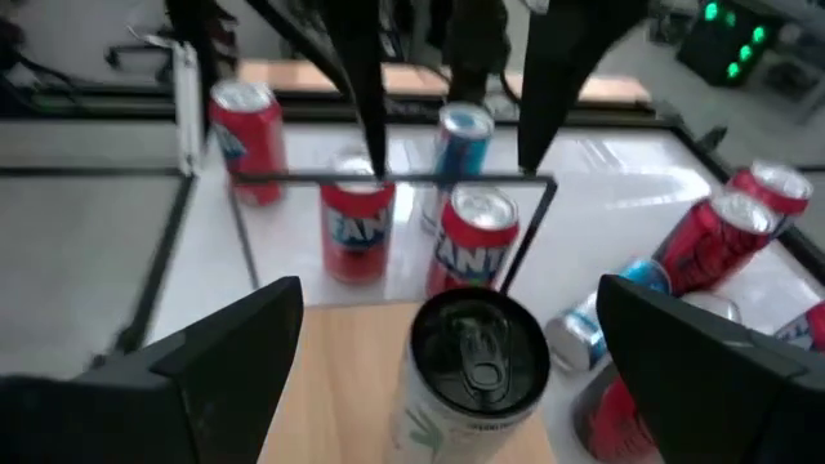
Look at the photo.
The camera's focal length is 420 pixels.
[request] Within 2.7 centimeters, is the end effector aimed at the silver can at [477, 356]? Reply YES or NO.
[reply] NO.
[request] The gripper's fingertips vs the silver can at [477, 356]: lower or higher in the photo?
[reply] Higher.
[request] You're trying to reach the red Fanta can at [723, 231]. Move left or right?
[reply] Right.
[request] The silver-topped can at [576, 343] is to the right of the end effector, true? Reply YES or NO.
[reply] YES.
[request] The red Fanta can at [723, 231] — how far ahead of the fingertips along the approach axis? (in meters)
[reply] 0.24 meters.
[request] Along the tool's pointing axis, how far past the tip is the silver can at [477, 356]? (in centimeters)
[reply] 4 centimeters.
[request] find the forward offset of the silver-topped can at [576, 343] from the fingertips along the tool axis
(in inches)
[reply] 8 inches.
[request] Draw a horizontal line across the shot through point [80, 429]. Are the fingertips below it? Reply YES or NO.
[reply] NO.
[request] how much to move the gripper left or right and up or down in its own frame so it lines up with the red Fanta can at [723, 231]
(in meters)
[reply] Right: 0.26 meters, then down: 0.07 meters.
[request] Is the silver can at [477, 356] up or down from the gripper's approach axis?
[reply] Down.
